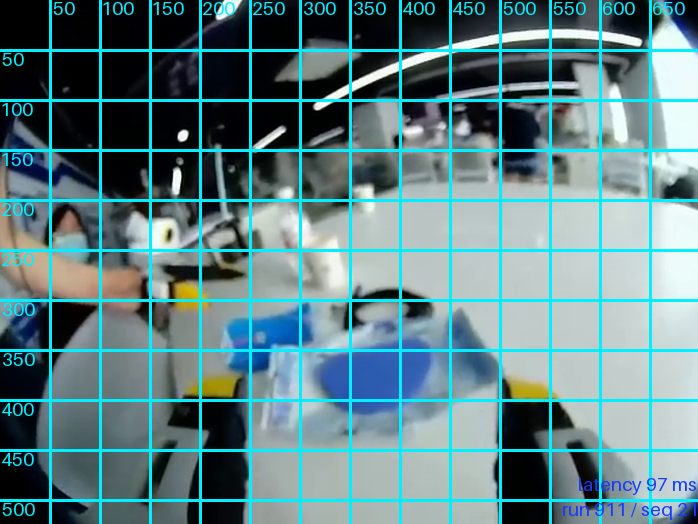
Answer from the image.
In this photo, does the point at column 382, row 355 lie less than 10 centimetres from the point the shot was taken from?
no
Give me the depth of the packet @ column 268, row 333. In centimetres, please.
31.4 centimetres
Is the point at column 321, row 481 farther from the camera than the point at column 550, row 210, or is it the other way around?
the point at column 550, row 210
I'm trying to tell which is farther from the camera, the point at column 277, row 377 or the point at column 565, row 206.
the point at column 565, row 206
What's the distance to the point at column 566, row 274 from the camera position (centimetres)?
25.9 centimetres
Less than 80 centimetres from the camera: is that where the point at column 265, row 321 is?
yes
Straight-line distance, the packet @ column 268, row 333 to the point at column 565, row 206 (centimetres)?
75.8 centimetres
